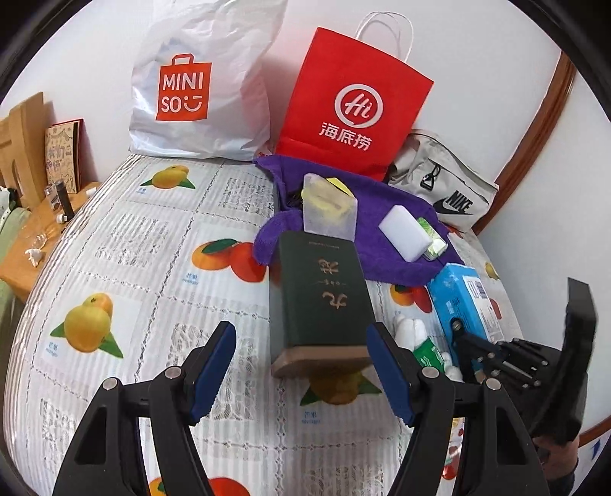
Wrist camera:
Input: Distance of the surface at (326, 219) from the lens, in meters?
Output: 0.288
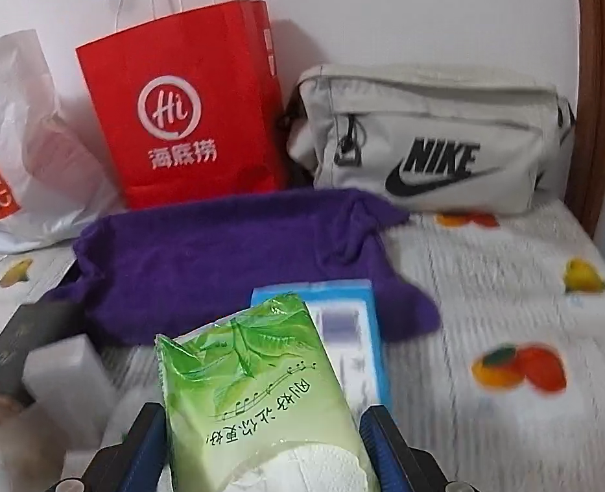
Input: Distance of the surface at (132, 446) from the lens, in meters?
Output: 0.080
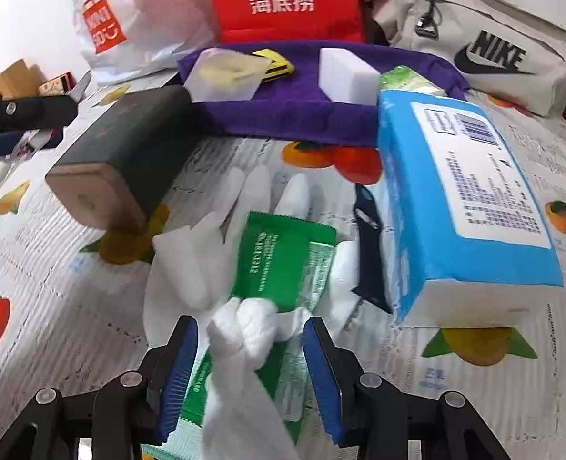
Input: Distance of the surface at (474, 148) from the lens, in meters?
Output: 0.144
